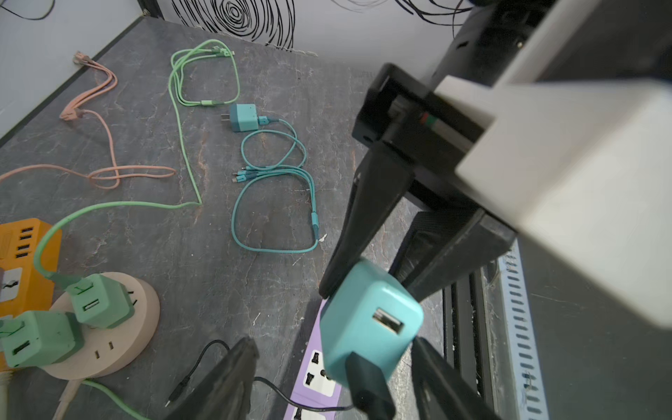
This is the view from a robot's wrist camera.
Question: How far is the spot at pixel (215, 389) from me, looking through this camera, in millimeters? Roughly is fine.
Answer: 65 mm, roughly.

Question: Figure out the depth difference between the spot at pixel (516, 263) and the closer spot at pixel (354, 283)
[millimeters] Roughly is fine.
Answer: by 270 mm

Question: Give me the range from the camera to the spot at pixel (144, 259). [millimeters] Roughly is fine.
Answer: It's roughly 315 mm from the lens.

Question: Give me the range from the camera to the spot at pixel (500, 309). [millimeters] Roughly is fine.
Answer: Roughly 336 mm.

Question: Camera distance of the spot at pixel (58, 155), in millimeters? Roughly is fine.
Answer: Around 367 mm.

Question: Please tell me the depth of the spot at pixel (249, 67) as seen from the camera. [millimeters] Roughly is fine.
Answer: Roughly 511 mm.

